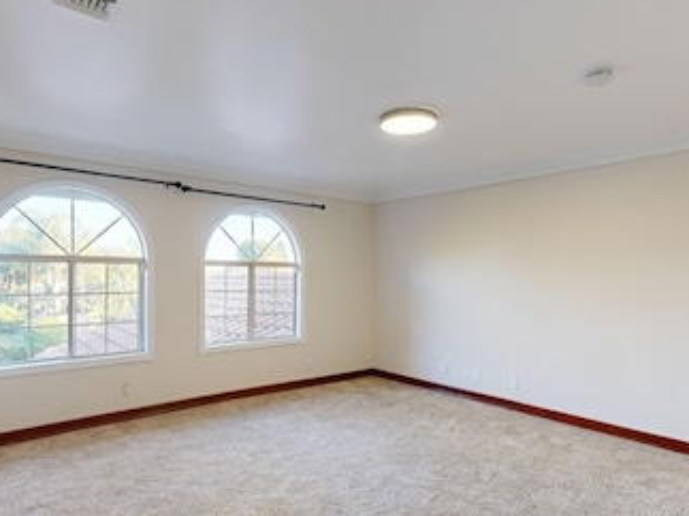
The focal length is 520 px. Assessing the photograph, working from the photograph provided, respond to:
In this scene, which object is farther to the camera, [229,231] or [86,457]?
[229,231]

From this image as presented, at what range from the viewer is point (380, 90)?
3.00 metres

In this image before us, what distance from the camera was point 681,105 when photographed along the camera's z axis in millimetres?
3280

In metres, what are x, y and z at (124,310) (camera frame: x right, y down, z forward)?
(-1.99, 0.48, 4.57)

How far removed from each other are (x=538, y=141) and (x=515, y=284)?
4.97 feet

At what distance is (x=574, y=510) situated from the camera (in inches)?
114

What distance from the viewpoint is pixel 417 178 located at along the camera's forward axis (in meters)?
5.55

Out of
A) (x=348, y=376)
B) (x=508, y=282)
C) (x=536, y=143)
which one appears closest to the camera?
(x=536, y=143)

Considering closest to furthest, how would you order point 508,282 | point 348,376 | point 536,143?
point 536,143, point 508,282, point 348,376

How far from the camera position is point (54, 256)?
13.7 ft

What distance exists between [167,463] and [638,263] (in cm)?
390

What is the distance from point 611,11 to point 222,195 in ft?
12.5

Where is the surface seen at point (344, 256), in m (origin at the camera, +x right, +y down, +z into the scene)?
(-0.02, 0.00, 6.33)

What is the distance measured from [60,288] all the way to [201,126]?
1874mm

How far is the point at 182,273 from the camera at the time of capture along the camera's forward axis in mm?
4873

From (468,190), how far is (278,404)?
2.96 m

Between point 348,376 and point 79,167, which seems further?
point 348,376

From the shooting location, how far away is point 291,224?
5.83 metres

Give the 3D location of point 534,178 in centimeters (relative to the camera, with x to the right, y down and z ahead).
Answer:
(177, -74, 496)

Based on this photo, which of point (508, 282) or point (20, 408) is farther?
point (508, 282)

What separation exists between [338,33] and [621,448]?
3625 mm

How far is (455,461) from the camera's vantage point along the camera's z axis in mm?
3616

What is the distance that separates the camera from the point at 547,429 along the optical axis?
14.4 feet
